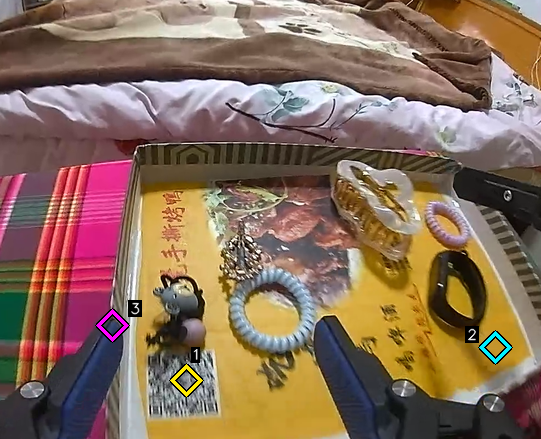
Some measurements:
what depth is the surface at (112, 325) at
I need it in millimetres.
100 millimetres.

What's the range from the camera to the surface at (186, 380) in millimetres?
164 millimetres.

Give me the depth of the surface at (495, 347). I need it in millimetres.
210 millimetres.

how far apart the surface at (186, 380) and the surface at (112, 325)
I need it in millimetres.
82 millimetres.

